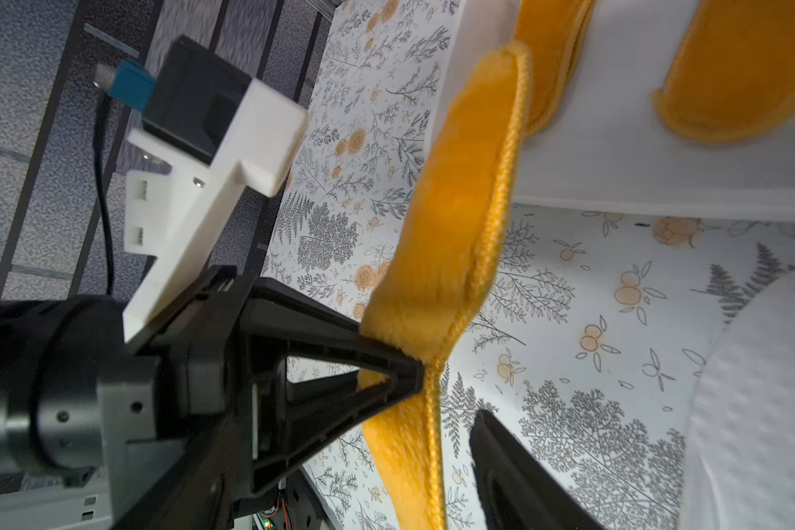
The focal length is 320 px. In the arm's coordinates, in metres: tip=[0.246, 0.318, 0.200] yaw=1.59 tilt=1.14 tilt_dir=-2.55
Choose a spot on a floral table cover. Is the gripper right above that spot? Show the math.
Floral table cover: at (617, 293)
Spot straight below the gripper: (574, 413)
Offset right in the picture ≈ 0.040 m
Offset up in the picture ≈ 0.067 m
Picture right, in the arm's axes = (cos(yaw), sin(yaw)) = (cos(1.59), sin(1.59)) = (-0.019, 1.000)
Picture up, in the arm's axes = (-sin(yaw), cos(yaw)) = (-1.000, -0.019)
Move = offset right * picture right + offset up * picture up = 0.040 * (-0.019, 1.000) + 0.067 * (-1.000, -0.019) = (-0.068, 0.039) m
Goal = tip + move = (0.246, 0.318) + (-0.068, 0.039) = (0.178, 0.357) m
Distance to move = sqrt((-0.068)^2 + 0.039^2) = 0.078 m
Lined up (within 0.02 m)? 0.078 >= 0.02, so no
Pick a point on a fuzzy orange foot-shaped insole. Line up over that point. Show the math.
Fuzzy orange foot-shaped insole: at (430, 295)
Spot straight below the gripper: (574, 413)
Offset right in the picture ≈ 0.008 m (as if seen from straight overhead; perspective puts the point's pixel left of the landing spot)
Offset up in the picture ≈ 0.044 m
Picture right, in the arm's axes = (cos(yaw), sin(yaw)) = (cos(1.59), sin(1.59)) = (-0.019, 1.000)
Picture up, in the arm's axes = (-sin(yaw), cos(yaw)) = (-1.000, -0.019)
Move = offset right * picture right + offset up * picture up = 0.008 * (-0.019, 1.000) + 0.044 * (-1.000, -0.019) = (-0.044, 0.007) m
Goal = tip + move = (0.246, 0.318) + (-0.044, 0.007) = (0.202, 0.325) m
Distance to move = sqrt((-0.044)^2 + 0.007^2) = 0.045 m
Lined up before the move (within 0.02 m)? 0.045 >= 0.02, so no
